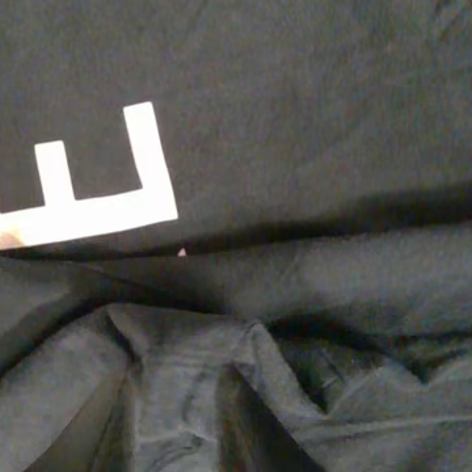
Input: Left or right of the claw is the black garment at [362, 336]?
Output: Pretty sure it's right.
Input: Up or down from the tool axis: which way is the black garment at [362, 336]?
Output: It's down in the gripper's frame.
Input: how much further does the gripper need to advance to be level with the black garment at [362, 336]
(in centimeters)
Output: 6.1 cm from the fingertips.
